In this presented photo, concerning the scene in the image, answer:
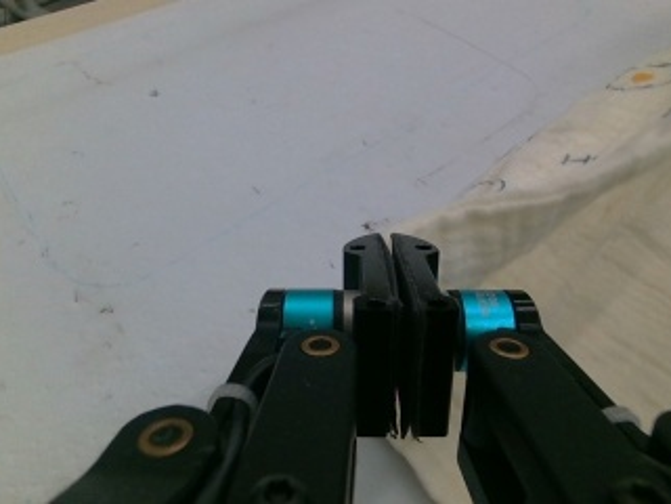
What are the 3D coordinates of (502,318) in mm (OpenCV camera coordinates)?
(30, 12, 82)

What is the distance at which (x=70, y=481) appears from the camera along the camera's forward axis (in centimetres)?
14.1

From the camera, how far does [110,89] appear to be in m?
0.269

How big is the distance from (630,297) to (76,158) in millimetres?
270

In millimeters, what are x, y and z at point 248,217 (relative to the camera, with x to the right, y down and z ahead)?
(-40, -16, 211)

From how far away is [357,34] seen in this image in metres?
0.319

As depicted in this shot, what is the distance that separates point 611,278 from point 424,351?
16.0 cm

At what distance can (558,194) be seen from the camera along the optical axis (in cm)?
17.5

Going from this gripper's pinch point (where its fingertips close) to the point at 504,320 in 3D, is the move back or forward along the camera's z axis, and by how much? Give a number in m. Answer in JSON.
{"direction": "back", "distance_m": 0.030}

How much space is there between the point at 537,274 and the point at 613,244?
0.046 m

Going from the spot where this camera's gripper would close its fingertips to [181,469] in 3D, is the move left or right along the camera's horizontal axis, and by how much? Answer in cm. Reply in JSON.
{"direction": "left", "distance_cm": 2.9}

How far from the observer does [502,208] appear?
0.532 feet

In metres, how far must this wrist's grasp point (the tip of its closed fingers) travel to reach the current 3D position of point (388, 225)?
0.102

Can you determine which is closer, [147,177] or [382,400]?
[382,400]

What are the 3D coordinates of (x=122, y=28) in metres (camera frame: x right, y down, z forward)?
(-0.147, -0.155, 0.313)

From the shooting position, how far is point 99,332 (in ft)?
0.566

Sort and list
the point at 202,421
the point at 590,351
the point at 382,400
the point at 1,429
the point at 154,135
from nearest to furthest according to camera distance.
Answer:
the point at 202,421, the point at 382,400, the point at 1,429, the point at 590,351, the point at 154,135

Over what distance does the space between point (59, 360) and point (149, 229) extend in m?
0.065

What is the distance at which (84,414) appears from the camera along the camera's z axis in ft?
0.503

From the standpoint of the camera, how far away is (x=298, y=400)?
0.199ft

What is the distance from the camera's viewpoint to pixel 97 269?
0.190 metres

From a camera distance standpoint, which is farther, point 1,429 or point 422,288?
point 1,429

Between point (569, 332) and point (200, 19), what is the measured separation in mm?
310

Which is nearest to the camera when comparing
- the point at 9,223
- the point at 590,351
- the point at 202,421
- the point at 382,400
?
the point at 202,421

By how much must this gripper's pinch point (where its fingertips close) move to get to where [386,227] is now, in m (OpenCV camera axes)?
(0.012, -0.018, 0.098)

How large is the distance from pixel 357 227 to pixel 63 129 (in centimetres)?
17.0

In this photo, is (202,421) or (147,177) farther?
(147,177)
